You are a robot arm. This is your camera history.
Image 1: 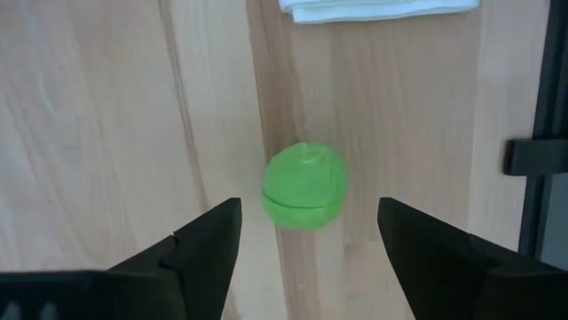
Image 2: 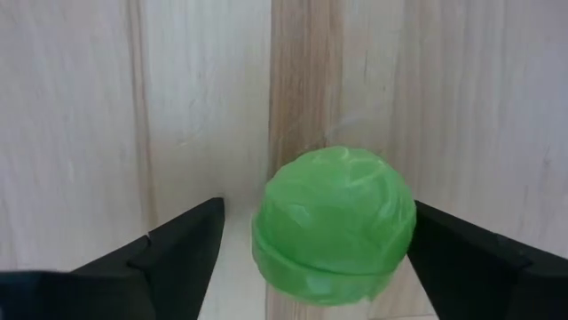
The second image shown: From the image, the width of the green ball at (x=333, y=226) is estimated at 0.044 m.
